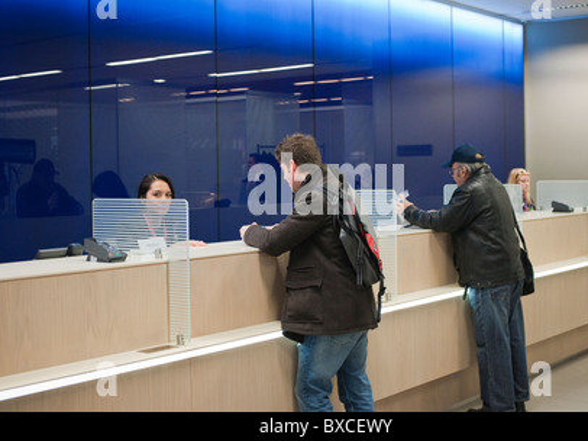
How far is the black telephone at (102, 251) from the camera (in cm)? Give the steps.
Opposite edges: (83, 244), (126, 258)
Actual size across the line of sight ≈ 17.5 cm
Apparent size = √((126 − 83)² + (258 − 244)²) = 45 px
Focal length ≈ 810 px
Depth = focal length × actual size ÷ apparent size = 810 × 17.5 ÷ 45 = 315.0 cm
